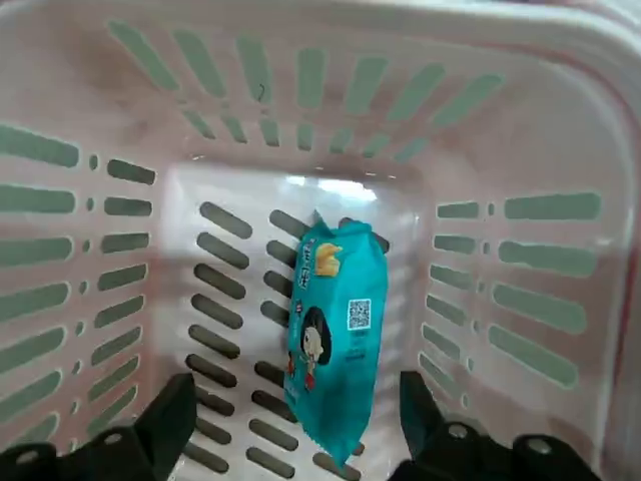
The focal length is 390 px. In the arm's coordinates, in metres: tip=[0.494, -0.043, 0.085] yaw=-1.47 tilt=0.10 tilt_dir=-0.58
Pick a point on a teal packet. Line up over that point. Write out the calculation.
Teal packet: at (336, 331)
Where the gripper would land: (300, 343)
Offset right in the image ≈ 0.017 m
Offset up in the image ≈ 0.010 m
Image right, in the arm's axes = (cos(yaw), sin(yaw)) = (cos(-1.47), sin(-1.47)) = (0.101, -0.995)
Image up, in the arm's axes = (-sin(yaw), cos(yaw)) = (0.995, 0.101)
Move = offset right × image right + offset up × image up = 0.017 × (0.101, -0.995) + 0.010 × (0.995, 0.101) = (0.012, -0.016) m
Goal = tip + move = (0.494, -0.043) + (0.012, -0.016) = (0.506, -0.059) m
Length of the move = √(0.012² + (-0.016)²) = 0.02000 m
Lined up before moving (within 0.02 m)? 0.02000 ≥ 0.02, so no
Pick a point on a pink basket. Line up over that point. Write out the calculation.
Pink basket: at (522, 130)
Where the gripper would land: (300, 343)
Offset right in the image ≈ 0.073 m
Offset up in the image ≈ 0.091 m
Image right, in the arm's axes = (cos(yaw), sin(yaw)) = (cos(-1.47), sin(-1.47)) = (0.101, -0.995)
Image up, in the arm's axes = (-sin(yaw), cos(yaw)) = (0.995, 0.101)
Move = offset right × image right + offset up × image up = 0.073 × (0.101, -0.995) + 0.091 × (0.995, 0.101) = (0.098, -0.063) m
Goal = tip + move = (0.494, -0.043) + (0.098, -0.063) = (0.592, -0.106) m
Length of the move = √(0.098² + (-0.063)²) = 0.117 m
Lined up before moving (within 0.02 m)? 0.117 ≥ 0.02, so no
